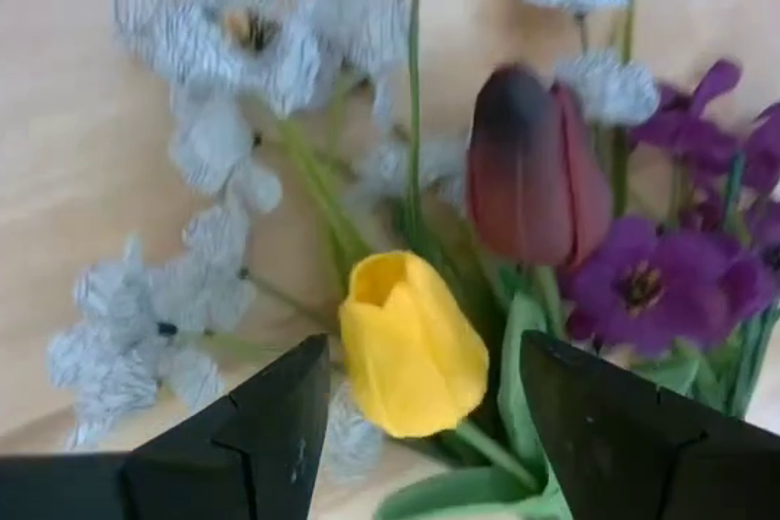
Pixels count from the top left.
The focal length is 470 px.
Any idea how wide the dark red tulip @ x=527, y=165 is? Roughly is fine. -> Approximately 3 centimeters.
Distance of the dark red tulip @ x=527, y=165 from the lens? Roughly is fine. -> Approximately 10 centimeters.
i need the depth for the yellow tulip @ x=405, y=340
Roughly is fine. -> Approximately 10 centimeters.
